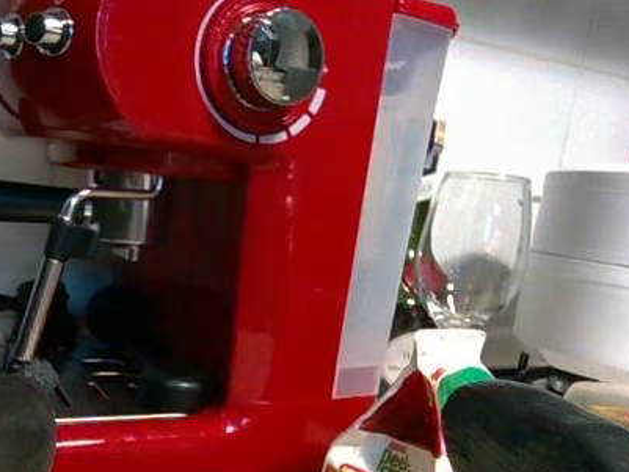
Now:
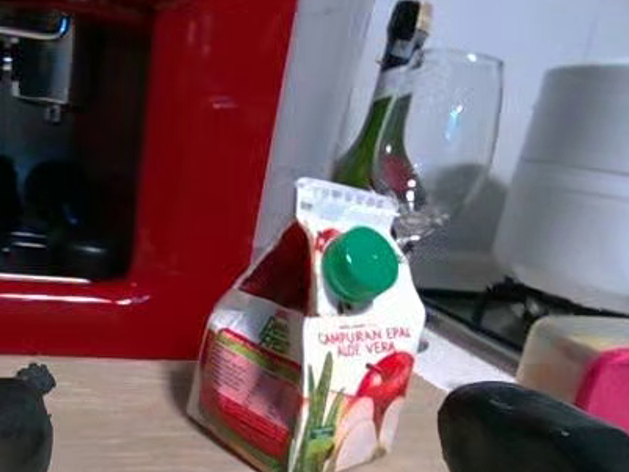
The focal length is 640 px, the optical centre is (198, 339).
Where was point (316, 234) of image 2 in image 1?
[430, 377]
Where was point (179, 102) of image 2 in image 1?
[267, 248]
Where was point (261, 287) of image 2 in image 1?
[376, 424]
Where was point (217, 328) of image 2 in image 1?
[336, 464]
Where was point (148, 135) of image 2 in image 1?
[238, 278]
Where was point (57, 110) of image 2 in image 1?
[135, 250]
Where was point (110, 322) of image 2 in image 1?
[211, 453]
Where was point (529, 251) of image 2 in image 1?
[550, 337]
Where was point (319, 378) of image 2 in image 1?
out of view
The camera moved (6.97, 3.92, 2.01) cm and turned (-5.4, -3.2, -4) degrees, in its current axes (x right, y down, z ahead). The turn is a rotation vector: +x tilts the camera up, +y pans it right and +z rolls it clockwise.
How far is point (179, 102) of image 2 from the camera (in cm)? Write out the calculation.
In image 1: (267, 248)
Lens distortion: small
Without the rotation = (267, 248) rotated by (5.4, 3.2, 4) degrees = (313, 191)
Disparity in x = 313 - 179 = 134 px
Pixels from centre = 313 - 198 = 115 px
Depth = (focal length × move right - pixels from centre × move ahead) / disparity = (640 × 6.97 - 115 × 2.01) / 134 = (4460.8 - 231.15) / 134 = 4229.65 / 134 = 31.6 cm
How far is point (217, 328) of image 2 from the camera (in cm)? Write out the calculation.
In image 1: (336, 464)
Lens distortion: small
Without the rotation = (336, 464) rotated by (5.4, 3.2, 4) degrees = (365, 414)
Disparity in x = 365 - 217 = 148 px
Pixels from centre = 365 - 198 = 167 px
Depth = (focal length × move right - pixels from centre × move ahead) / disparity = (640 × 6.97 - 167 × 2.01) / 148 = (4460.8 - 335.67) / 148 = 4125.13 / 148 = 27.9 cm
